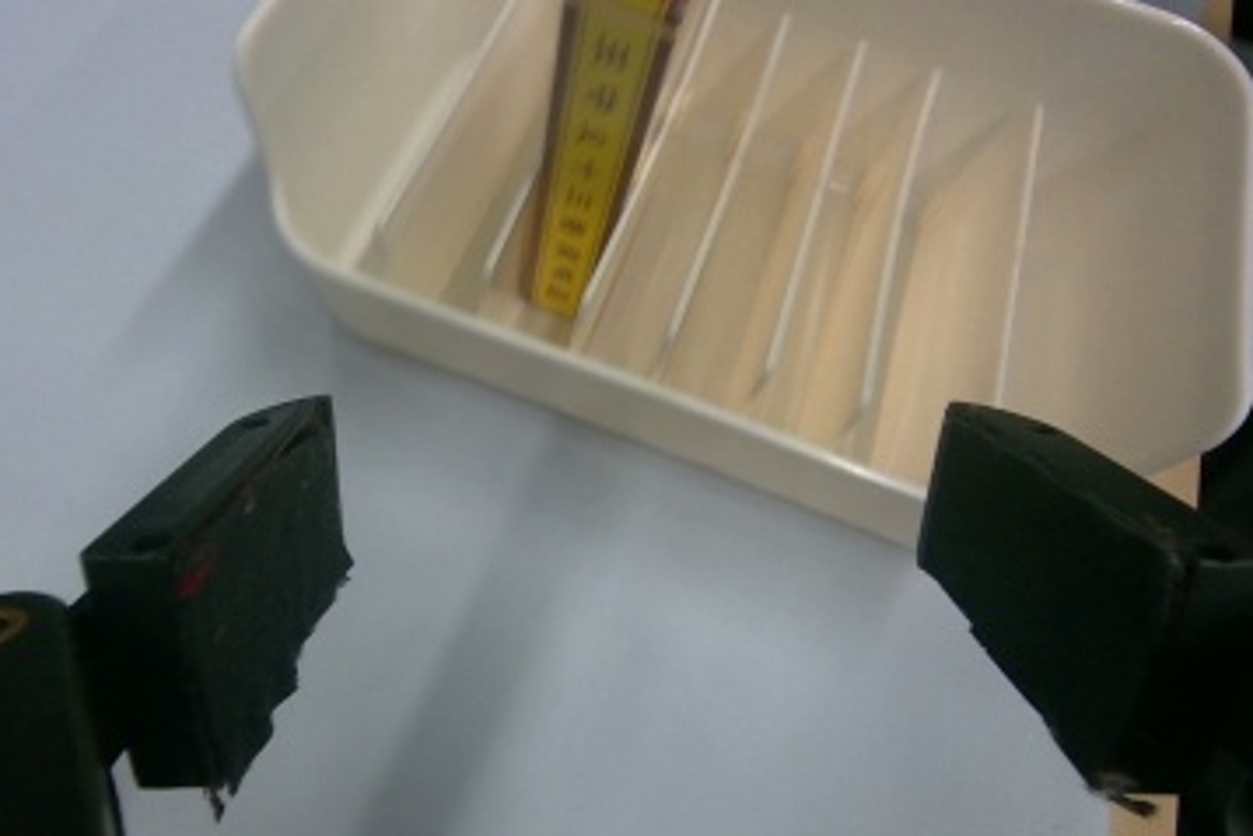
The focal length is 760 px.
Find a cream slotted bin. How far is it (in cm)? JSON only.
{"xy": [936, 218], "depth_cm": 26.8}
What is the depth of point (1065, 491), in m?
0.076
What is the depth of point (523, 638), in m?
0.213
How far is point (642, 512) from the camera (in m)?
0.231
